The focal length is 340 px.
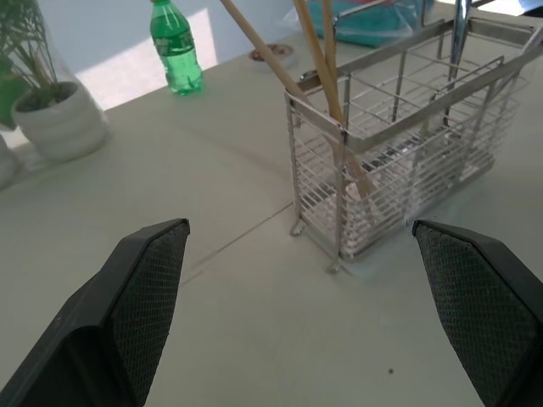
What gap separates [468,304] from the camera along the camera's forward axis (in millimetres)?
76

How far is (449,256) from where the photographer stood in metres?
0.084

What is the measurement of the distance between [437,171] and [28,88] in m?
0.512

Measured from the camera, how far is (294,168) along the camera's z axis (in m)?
0.271

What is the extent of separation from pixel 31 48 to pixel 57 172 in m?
0.162

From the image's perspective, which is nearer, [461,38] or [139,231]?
[139,231]

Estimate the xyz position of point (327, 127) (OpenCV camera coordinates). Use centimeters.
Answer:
(3.5, -4.9, 21.0)

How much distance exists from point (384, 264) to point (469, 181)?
0.455ft

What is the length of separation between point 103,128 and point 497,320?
543 millimetres

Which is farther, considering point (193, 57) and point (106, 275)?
point (193, 57)

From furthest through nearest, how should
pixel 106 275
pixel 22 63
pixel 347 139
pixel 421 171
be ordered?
pixel 22 63 → pixel 421 171 → pixel 347 139 → pixel 106 275

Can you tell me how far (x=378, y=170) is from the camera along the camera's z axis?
0.247 meters

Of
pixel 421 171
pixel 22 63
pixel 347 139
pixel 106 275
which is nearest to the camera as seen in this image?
pixel 106 275

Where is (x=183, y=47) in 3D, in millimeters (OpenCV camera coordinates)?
(-140, -255, 540)

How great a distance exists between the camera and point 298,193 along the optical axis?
1.008 ft

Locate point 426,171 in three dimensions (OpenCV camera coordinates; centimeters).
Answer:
(13.2, -2.9, 28.5)

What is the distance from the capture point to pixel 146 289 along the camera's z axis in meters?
0.070

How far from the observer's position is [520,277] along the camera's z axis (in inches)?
2.58

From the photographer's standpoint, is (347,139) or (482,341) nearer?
(482,341)

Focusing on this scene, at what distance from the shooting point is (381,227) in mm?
298

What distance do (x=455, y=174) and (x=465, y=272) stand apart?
28.1 cm

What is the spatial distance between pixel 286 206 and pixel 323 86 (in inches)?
5.36

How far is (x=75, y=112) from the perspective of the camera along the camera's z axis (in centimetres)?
46.2
